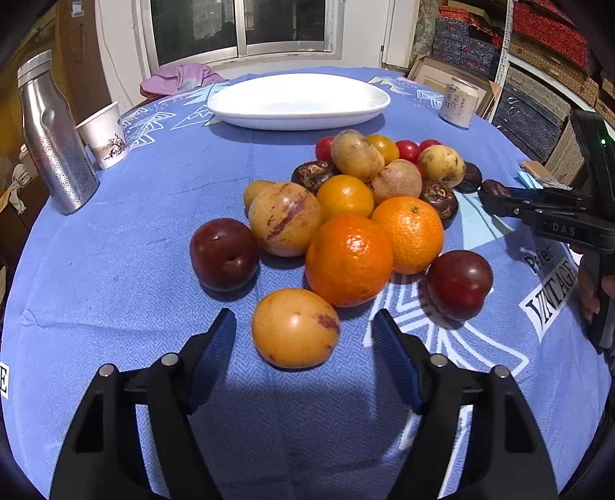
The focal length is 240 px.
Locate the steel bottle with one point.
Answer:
(54, 135)

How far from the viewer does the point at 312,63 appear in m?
1.08

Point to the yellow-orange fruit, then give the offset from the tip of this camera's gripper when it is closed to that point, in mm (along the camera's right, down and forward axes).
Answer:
(295,328), offset (-3, -4, -38)

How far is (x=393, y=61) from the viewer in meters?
1.11

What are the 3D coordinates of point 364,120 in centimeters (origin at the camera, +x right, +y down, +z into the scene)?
(7.0, -15.5, 23.8)

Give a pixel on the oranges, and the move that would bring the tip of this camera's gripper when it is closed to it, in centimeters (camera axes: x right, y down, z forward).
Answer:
(349, 260), offset (2.0, -3.2, -3.0)

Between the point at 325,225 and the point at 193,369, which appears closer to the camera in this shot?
the point at 193,369

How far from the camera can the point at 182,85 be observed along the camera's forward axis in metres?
0.75

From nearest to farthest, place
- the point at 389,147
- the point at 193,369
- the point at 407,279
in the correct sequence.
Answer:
the point at 193,369 < the point at 407,279 < the point at 389,147

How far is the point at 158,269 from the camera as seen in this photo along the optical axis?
0.462 feet

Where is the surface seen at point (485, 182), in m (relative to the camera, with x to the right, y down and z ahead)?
(0.187, -0.073, 0.184)

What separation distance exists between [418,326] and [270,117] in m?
0.22

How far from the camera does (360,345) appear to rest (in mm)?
115

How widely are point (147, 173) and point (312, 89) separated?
0.31 m

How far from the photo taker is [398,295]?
0.13m

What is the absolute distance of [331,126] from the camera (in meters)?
0.23

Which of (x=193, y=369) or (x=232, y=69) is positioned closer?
(x=193, y=369)

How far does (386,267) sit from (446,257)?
1.58 inches

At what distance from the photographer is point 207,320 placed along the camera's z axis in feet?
0.40

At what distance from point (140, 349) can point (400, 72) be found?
183.7cm
